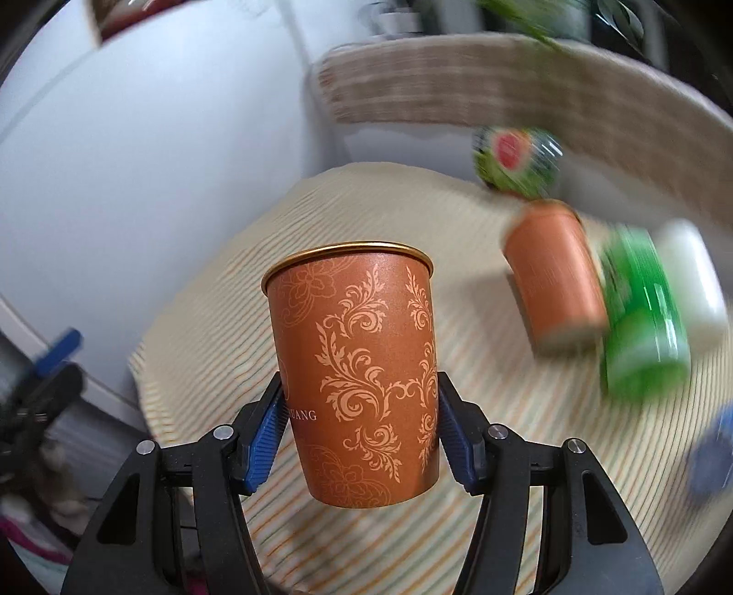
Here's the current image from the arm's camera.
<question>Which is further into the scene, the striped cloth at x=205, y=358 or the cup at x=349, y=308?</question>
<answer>Probably the striped cloth.</answer>
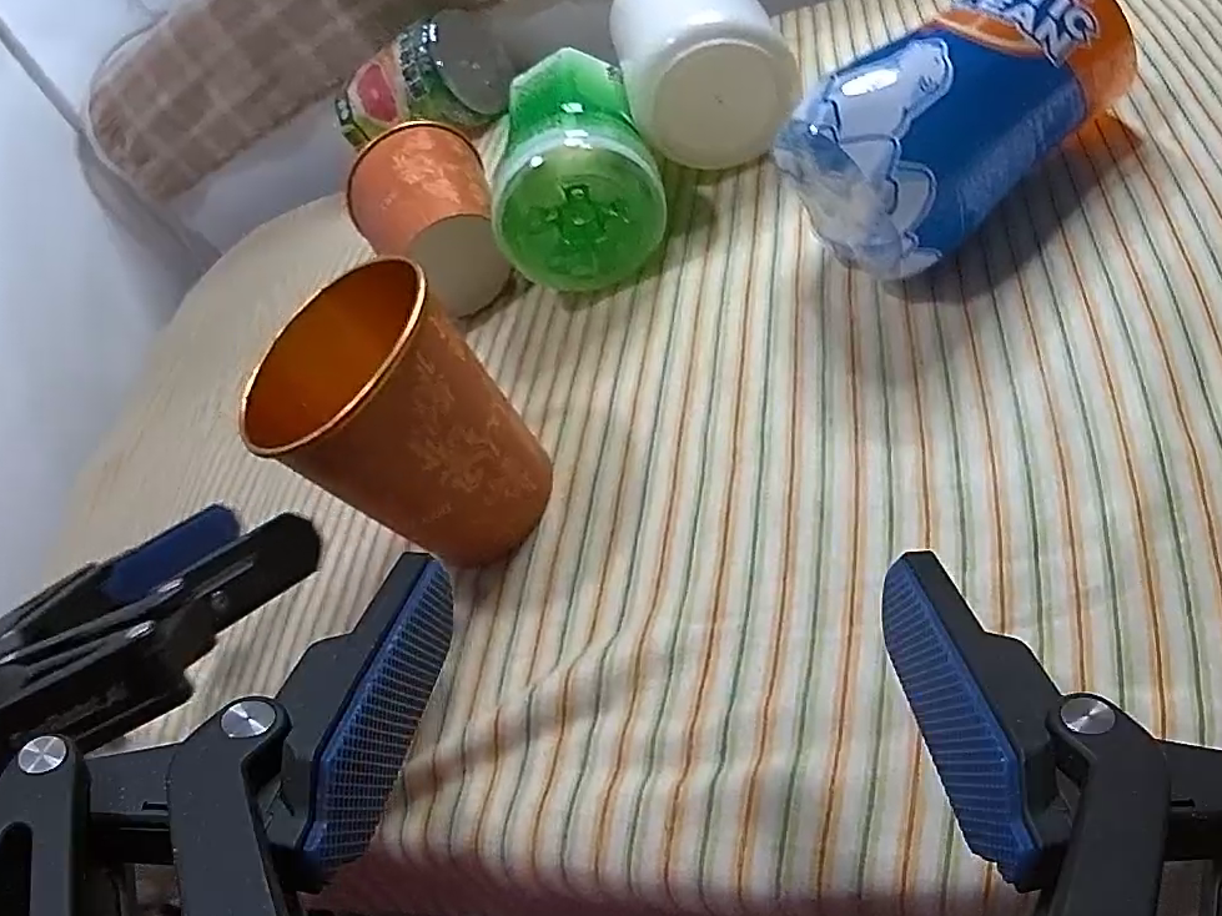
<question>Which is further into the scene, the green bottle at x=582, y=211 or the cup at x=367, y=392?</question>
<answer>Probably the green bottle.</answer>
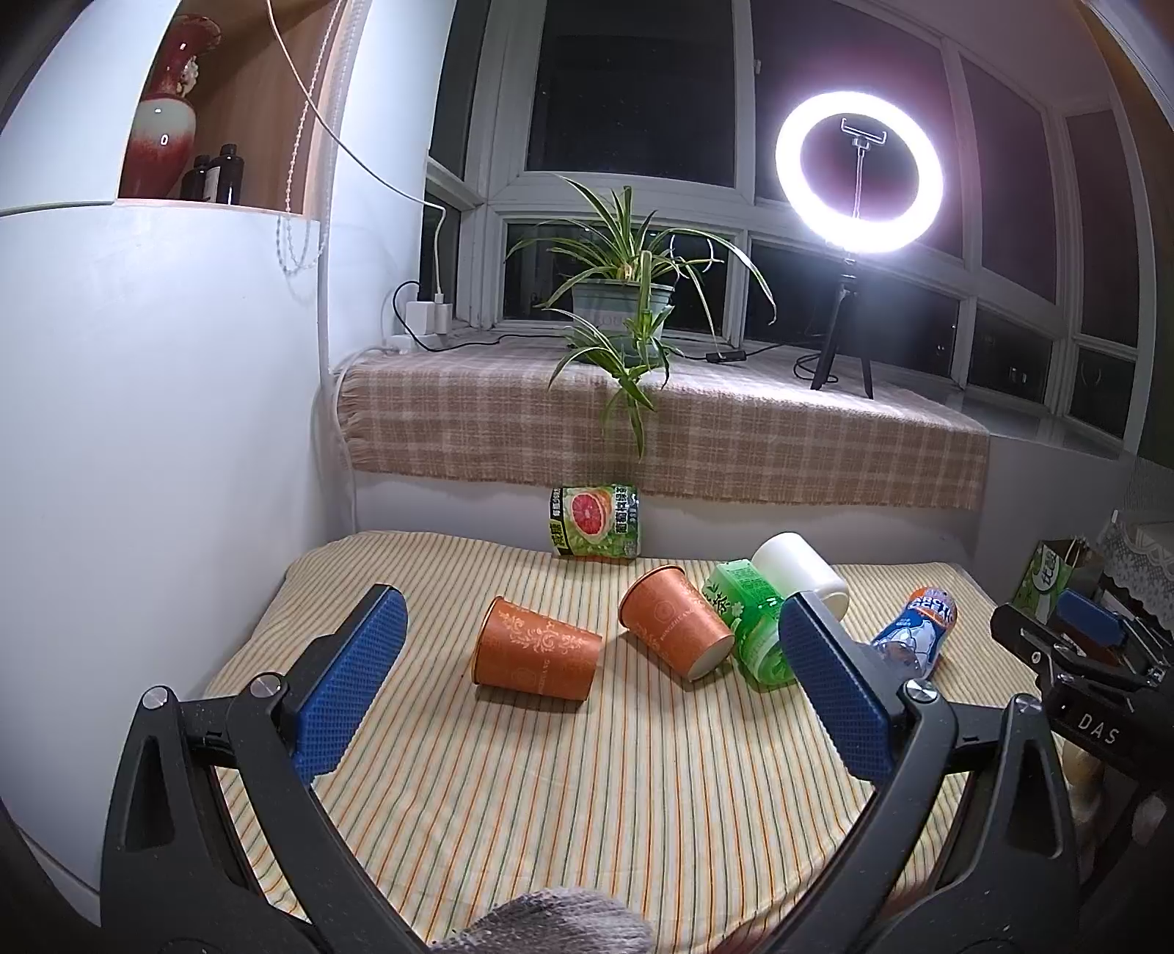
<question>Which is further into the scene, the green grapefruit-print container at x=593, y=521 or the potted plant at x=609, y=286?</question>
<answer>Probably the potted plant.</answer>
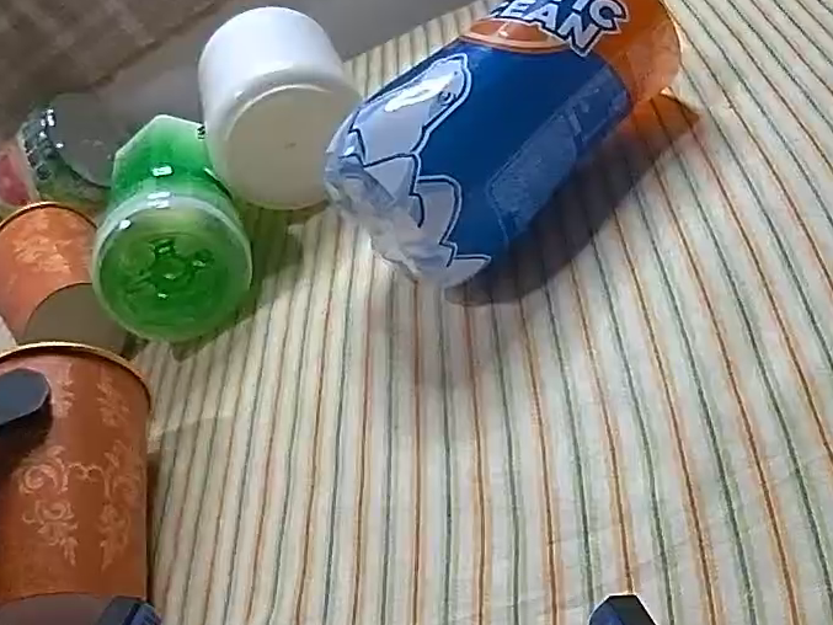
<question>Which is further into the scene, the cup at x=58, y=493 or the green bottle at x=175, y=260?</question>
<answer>Probably the green bottle.</answer>
